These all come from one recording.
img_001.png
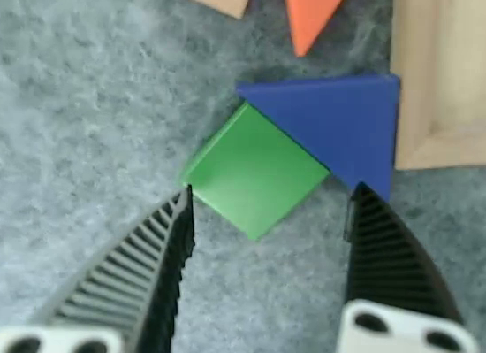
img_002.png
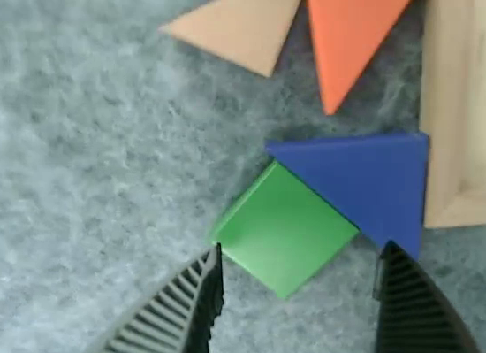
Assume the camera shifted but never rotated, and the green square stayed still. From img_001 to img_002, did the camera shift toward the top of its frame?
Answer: yes
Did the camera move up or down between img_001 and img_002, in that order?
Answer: up
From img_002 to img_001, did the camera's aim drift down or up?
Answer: down
